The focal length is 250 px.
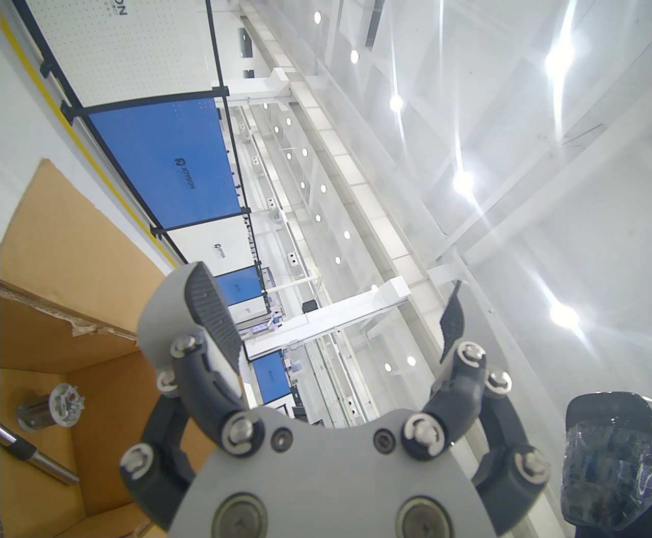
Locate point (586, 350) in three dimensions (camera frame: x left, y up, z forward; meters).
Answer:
(-3.736, -1.212, 3.318)

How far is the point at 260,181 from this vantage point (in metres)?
7.96

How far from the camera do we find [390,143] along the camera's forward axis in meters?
5.67

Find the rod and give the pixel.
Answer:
(36, 455)

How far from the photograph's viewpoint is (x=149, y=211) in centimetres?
240.6

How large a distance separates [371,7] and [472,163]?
157.79 inches

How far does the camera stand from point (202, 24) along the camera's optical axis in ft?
4.96

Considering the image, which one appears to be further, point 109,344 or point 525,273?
point 525,273

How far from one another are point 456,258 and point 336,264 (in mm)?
3800

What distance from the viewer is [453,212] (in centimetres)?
475.0

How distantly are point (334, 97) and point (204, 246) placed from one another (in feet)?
19.21

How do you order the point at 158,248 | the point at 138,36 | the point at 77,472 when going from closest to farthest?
the point at 77,472 → the point at 138,36 → the point at 158,248

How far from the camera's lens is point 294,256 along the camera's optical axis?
7757mm

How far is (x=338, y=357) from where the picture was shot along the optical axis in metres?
7.21

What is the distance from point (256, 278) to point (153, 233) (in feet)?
6.31

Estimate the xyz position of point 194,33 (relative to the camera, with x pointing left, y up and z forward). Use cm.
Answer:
(92.0, 155.4, 149.0)

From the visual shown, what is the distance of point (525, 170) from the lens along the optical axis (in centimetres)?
348.7

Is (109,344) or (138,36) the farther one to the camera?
(138,36)
